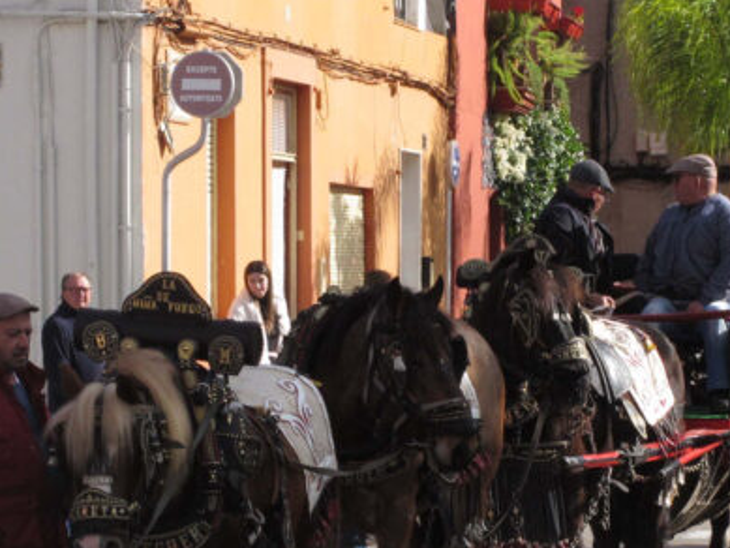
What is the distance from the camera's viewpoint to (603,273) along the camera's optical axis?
1214 centimetres

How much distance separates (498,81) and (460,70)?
163cm

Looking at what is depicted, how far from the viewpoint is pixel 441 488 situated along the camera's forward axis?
9.32 meters

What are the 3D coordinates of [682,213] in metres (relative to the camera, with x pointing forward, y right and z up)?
(12.12, 1.75, 0.34)

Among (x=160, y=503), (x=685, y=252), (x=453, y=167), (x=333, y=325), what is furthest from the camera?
(x=453, y=167)

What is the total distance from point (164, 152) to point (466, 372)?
832cm

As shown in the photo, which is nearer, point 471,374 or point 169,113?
point 471,374

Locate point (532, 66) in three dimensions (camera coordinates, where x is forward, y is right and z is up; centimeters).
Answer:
(2852, 217, 269)

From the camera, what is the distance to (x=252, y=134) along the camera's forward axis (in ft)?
64.1

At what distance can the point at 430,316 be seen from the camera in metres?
9.14

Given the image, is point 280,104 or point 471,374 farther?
point 280,104

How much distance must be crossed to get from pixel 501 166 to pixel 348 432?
19265 mm

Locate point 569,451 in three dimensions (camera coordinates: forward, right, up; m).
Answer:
(10.19, 0.95, -0.83)

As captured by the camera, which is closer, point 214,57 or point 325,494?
point 325,494

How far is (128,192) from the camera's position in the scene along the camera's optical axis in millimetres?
16973

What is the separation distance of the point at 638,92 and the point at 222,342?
20050 mm

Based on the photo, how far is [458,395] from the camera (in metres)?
9.06

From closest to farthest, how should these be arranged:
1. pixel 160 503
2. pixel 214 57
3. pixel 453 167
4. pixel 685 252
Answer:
pixel 160 503 < pixel 685 252 < pixel 214 57 < pixel 453 167

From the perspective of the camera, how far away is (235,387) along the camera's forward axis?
8418 mm

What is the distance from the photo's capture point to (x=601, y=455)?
10329mm

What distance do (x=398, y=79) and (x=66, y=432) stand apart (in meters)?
17.0

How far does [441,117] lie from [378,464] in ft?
56.8

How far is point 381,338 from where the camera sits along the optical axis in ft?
29.9
